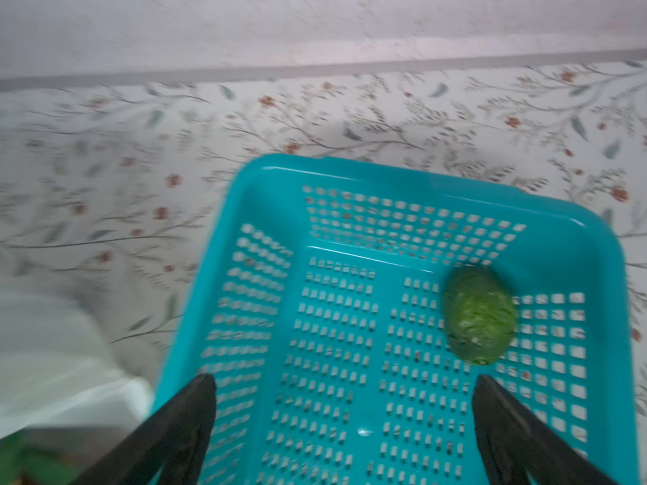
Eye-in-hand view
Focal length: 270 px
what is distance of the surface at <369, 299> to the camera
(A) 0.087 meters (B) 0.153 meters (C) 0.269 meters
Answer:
(C)
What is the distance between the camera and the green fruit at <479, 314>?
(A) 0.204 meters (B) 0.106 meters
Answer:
(A)
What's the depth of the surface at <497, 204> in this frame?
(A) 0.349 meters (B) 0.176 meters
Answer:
(B)
